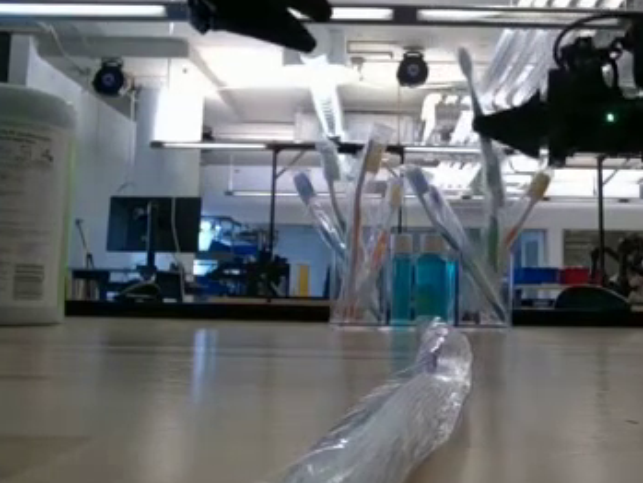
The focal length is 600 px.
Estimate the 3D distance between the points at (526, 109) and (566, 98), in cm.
8.1
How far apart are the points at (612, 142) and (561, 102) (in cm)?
8.8
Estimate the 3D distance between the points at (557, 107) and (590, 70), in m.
0.086
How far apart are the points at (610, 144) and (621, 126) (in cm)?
2.0
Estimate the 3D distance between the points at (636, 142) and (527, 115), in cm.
10.6
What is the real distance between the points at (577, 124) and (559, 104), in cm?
6.8
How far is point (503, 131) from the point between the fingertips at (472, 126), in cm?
3.9
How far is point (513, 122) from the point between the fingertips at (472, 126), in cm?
4.5
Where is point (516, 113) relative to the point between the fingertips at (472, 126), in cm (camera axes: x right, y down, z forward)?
4.0, -0.8, -2.9
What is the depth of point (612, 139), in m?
0.577
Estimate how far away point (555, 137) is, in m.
0.544
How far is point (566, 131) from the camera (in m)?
0.532
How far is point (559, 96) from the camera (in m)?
0.526
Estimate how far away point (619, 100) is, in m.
0.578
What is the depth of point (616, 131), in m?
0.576
